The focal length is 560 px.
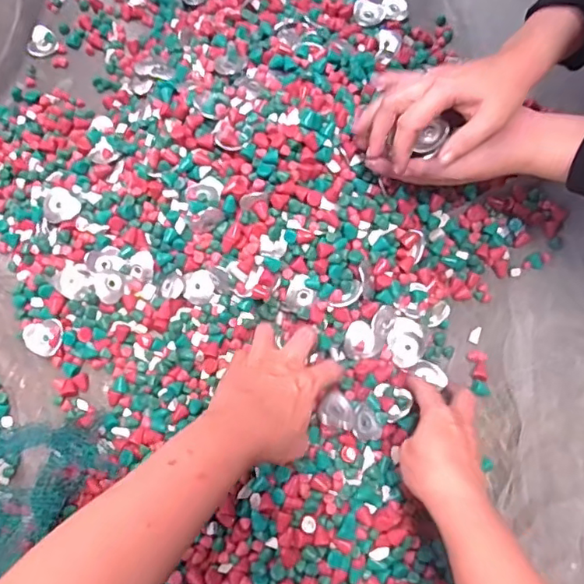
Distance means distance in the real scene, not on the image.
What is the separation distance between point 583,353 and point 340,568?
0.29 m

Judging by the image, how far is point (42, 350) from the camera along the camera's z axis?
536 millimetres

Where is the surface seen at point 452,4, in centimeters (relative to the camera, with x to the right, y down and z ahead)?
(18.6, -33.5, 65.5)

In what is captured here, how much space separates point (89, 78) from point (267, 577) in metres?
0.55

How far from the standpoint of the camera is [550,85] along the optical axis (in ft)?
1.97

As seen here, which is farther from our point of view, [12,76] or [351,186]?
[12,76]

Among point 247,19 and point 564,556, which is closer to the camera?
point 564,556

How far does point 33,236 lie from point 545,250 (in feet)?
1.69

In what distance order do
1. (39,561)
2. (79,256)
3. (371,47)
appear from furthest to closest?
(371,47), (79,256), (39,561)

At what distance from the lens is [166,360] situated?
21.26 inches

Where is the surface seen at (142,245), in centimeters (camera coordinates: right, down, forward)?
(-15.1, -4.7, 56.6)

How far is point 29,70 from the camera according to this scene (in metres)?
0.64

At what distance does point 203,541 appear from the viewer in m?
0.47

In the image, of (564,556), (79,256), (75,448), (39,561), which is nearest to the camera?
(39,561)

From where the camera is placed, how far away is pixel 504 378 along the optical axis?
0.54 metres

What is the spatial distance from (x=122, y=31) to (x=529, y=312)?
0.54 metres

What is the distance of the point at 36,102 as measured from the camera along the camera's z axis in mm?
624

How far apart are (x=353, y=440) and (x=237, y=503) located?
0.370 ft

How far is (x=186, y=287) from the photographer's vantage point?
1.819 feet

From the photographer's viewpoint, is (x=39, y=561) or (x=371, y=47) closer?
(x=39, y=561)

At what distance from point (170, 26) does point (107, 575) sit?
1.878 ft

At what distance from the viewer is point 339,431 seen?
49.4 centimetres

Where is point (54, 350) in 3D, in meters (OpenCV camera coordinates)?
(-0.227, 0.056, 0.539)
